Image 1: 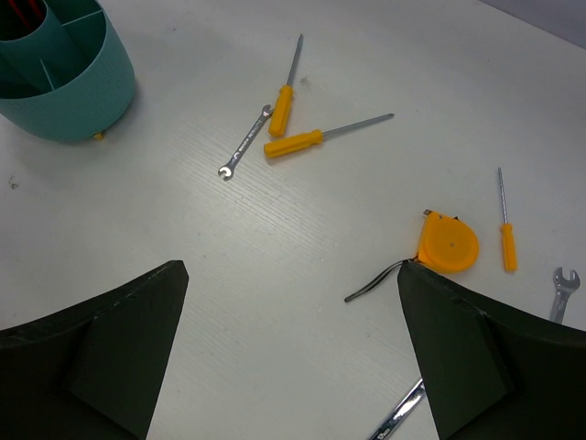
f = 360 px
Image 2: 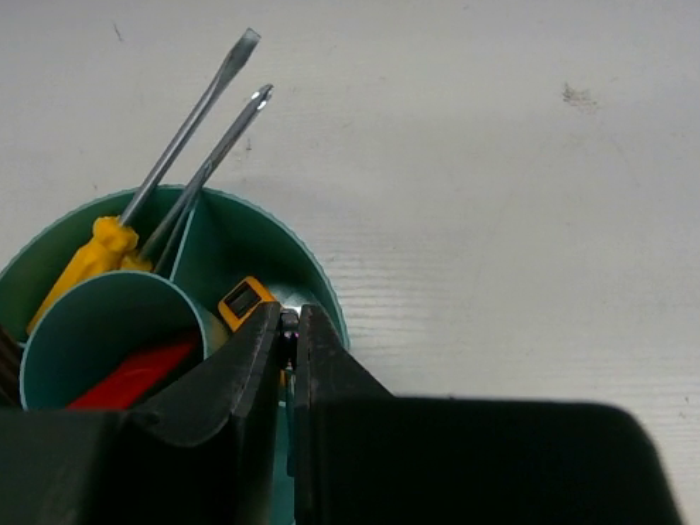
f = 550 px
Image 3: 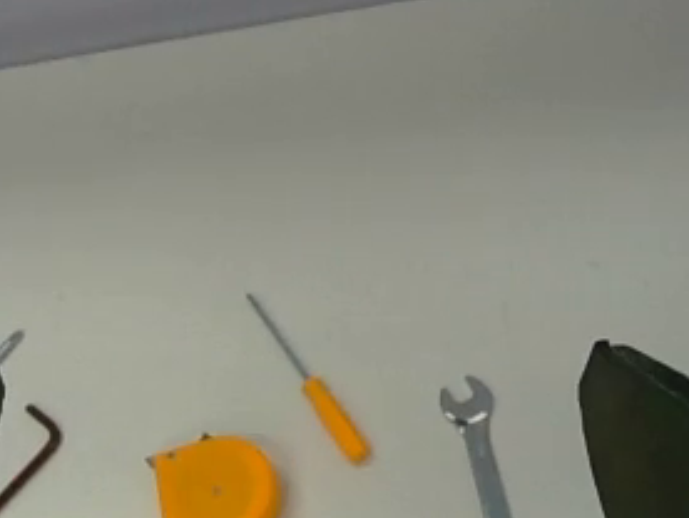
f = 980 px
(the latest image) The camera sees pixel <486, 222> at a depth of 55.1 centimetres.
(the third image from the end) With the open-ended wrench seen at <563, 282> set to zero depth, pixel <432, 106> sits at 7.2 centimetres.
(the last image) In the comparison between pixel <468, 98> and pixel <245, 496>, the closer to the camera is pixel <245, 496>.
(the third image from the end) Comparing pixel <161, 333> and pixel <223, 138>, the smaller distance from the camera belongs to pixel <161, 333>.
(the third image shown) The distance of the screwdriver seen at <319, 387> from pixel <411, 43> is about 26.4 centimetres.
